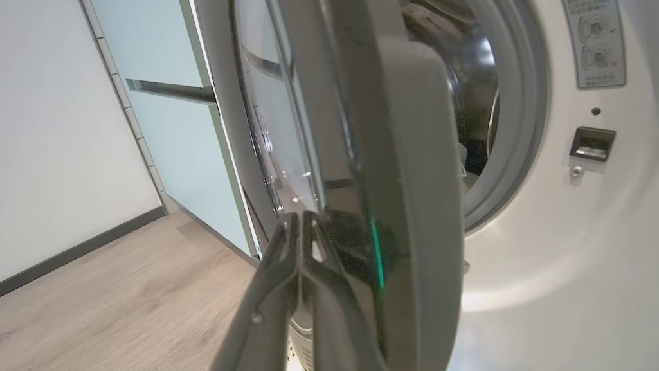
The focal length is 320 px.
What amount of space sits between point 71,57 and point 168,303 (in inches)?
29.43

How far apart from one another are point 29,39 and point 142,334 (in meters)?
0.830

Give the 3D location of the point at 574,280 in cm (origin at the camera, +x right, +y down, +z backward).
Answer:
(18.7, 7.3, -25.0)

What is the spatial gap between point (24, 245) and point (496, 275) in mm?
1233

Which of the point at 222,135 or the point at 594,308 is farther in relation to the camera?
the point at 222,135

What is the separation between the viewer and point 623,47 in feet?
0.592

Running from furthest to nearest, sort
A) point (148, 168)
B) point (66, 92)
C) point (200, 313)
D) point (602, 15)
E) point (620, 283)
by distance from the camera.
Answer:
point (148, 168) → point (66, 92) → point (200, 313) → point (620, 283) → point (602, 15)

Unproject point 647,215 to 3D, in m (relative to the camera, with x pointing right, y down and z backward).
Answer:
(0.195, 0.019, -0.199)

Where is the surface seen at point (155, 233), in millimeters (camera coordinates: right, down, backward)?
(-620, 172, -1058)

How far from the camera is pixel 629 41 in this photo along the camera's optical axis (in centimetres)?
17.7

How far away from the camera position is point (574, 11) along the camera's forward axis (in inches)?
7.37

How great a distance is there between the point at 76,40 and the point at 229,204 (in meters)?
0.688

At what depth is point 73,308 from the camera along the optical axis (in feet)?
2.545

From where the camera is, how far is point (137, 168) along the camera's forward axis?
1.030m

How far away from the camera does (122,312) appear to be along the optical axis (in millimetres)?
749

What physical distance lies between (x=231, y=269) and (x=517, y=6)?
83.6 centimetres

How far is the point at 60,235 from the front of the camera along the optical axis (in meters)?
0.922

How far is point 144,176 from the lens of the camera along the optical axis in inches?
41.54

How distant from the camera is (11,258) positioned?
841 millimetres

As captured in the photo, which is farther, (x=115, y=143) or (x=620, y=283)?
(x=115, y=143)

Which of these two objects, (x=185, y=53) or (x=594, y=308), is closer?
(x=594, y=308)

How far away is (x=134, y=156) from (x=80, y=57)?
336 millimetres

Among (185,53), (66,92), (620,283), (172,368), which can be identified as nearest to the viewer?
(620,283)
